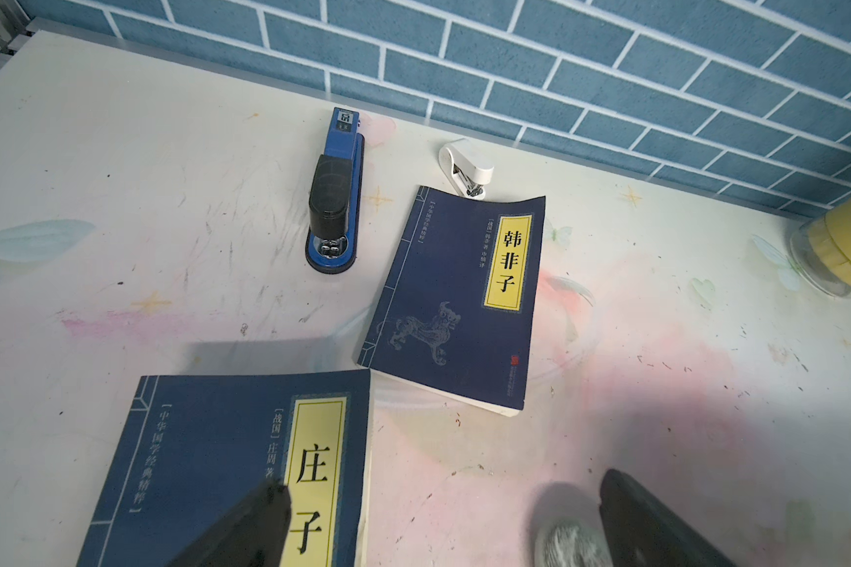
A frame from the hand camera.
If the small white stapler at (466, 166) and the blue stapler at (338, 176) swapped places, which one would move rightward in the picture, the blue stapler at (338, 176) or the small white stapler at (466, 166)?
the blue stapler
Is the blue stapler at (338, 176) the wrong answer to 'which is more to the left in this image, the blue stapler at (338, 176) or the small white stapler at (466, 166)?'
no
